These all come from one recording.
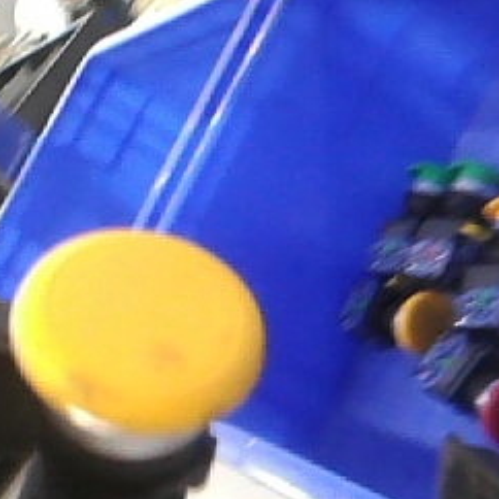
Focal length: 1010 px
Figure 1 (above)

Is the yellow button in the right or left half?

Left.

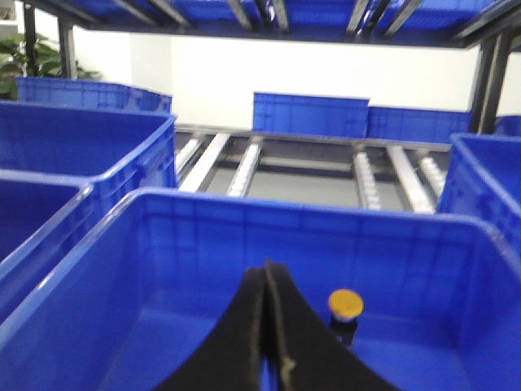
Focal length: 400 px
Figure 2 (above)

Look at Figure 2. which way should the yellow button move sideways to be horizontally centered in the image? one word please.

Left.

